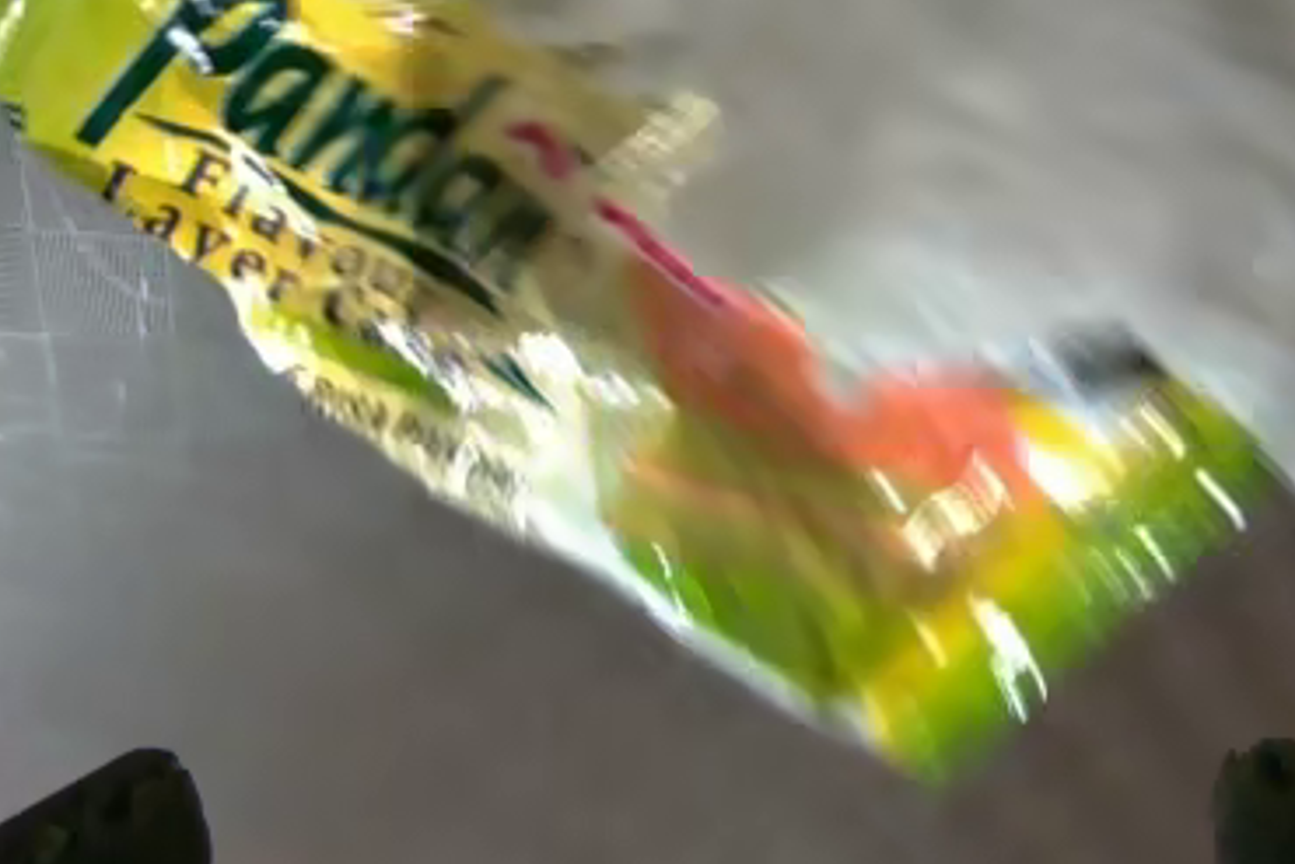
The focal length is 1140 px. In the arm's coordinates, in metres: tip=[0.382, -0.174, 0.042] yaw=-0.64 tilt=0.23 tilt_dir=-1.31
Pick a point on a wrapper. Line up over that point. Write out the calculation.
Wrapper: pixel (621, 299)
Going straight down, the gripper lands at: (641, 574)
Gap right in the picture ~ 0.000 m
Gap up in the picture ~ 0.027 m
Picture right, in the arm's axes = (cos(yaw), sin(yaw)) = (cos(-0.64), sin(-0.64)) = (0.802, -0.597)
Picture up, in the arm's axes = (-sin(yaw), cos(yaw)) = (0.597, 0.802)
Move = gap right * picture right + gap up * picture up = 0.000 * (0.802, -0.597) + 0.027 * (0.597, 0.802) = (0.016, 0.022) m
Target = tip + move = (0.382, -0.174) + (0.016, 0.022) = (0.398, -0.152) m
Length of the move = sqrt(0.016**2 + 0.022**2) = 0.027 m
Lined up before moving (within 0.02 m)? 0.027 >= 0.02, so no
